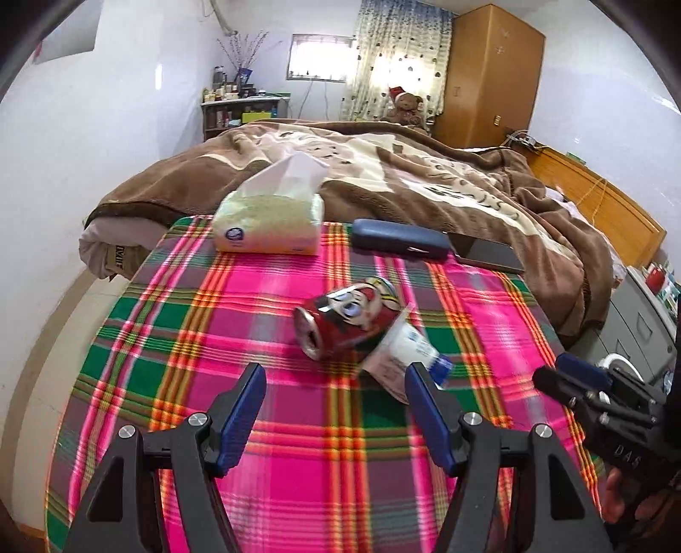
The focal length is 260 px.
> What is the distance between the camera and the spot at pixel column 428, row 291 (inches)? Roughly is fine.
12 inches
> Order the spot at pixel column 377, row 240 and the spot at pixel column 310, row 314 by distance to the camera: which is closest?
The spot at pixel column 310, row 314
> how far away is the spot at pixel column 428, row 291 from the spot at pixel column 310, row 314
I need it in inches. Roughly is fine.
7 inches
